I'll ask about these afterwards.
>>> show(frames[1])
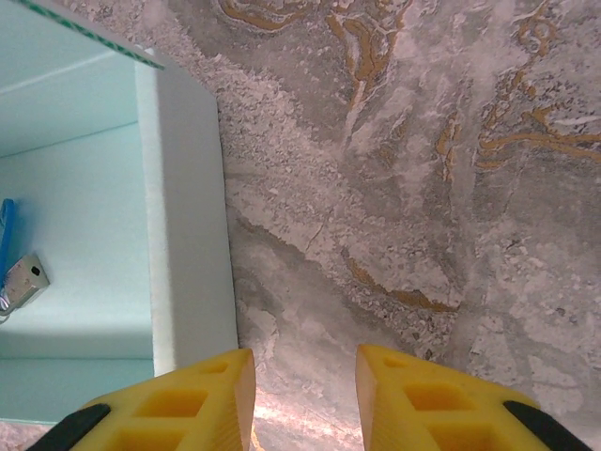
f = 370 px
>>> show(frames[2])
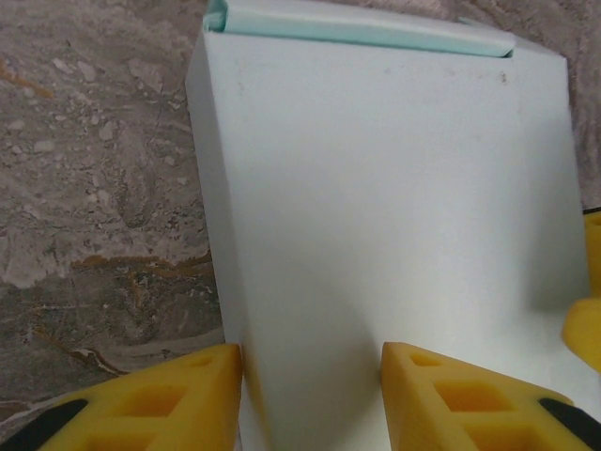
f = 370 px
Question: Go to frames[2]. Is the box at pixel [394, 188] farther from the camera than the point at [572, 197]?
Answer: No.

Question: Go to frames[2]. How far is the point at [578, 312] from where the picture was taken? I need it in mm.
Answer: 107

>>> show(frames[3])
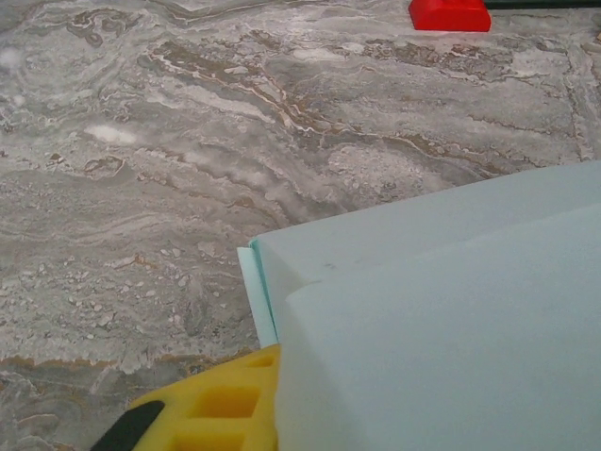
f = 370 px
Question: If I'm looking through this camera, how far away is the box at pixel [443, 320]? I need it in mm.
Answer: 64

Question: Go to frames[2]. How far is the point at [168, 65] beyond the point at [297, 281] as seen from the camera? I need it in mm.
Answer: 26

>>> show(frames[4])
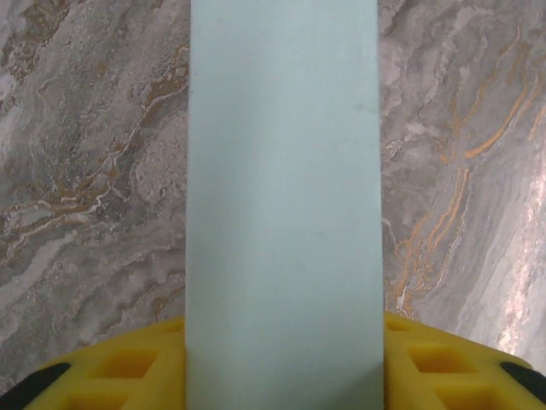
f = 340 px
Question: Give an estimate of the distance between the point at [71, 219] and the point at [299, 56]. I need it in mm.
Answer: 180

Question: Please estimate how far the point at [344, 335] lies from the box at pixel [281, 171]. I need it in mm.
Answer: 35

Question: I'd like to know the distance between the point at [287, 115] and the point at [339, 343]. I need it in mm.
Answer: 47

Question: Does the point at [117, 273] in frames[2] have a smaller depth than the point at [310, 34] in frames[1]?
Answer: Yes.

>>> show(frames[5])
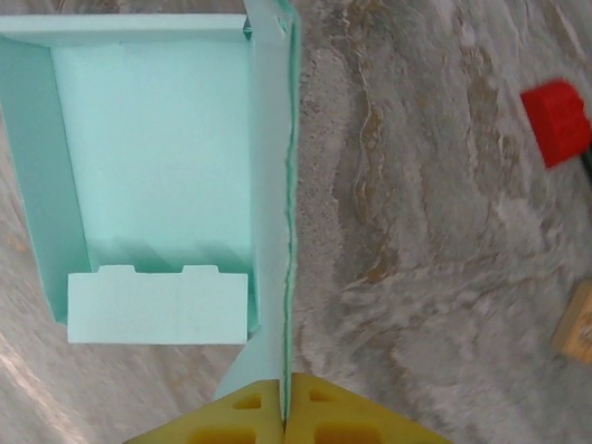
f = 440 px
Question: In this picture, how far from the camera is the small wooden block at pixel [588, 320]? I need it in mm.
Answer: 347

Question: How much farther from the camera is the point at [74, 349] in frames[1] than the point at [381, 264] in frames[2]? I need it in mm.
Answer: 66

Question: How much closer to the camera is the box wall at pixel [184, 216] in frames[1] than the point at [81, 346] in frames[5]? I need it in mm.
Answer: 154

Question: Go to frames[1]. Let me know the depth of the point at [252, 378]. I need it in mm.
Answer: 91

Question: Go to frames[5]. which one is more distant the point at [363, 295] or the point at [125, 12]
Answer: point at [363, 295]

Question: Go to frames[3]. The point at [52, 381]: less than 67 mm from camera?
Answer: No.

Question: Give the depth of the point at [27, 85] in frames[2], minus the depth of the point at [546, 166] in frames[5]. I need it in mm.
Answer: -255

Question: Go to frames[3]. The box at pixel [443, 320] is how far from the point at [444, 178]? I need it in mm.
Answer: 181

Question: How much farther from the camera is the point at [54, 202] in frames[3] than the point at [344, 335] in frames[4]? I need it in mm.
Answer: 138

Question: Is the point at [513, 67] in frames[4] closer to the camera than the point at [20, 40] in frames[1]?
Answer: No.

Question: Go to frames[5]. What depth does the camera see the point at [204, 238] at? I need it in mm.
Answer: 240

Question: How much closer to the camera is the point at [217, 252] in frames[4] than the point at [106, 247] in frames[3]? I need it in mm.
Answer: 125

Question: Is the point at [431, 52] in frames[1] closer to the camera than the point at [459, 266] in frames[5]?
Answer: Yes.

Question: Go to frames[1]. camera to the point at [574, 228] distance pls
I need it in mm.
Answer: 102

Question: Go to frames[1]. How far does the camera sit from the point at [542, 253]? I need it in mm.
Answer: 105

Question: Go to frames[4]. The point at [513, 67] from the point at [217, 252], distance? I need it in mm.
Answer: 175

